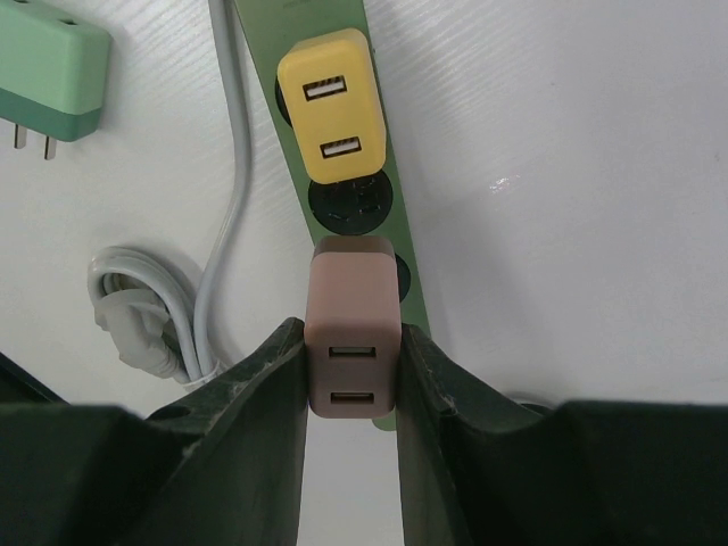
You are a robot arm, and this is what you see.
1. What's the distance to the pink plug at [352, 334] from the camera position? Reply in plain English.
I'd say 11.8 cm.
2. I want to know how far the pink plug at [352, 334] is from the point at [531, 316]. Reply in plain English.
Looks like 18.1 cm.
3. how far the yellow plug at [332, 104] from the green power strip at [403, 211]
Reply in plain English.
approx 7.9 cm
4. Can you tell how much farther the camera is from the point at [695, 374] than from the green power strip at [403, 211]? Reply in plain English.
That's about 9.2 cm.
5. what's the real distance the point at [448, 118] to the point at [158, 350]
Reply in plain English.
It comes to 18.1 cm.
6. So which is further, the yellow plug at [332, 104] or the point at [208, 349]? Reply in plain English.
That would be the point at [208, 349].
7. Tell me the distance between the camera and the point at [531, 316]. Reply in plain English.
Looks like 26.5 cm.
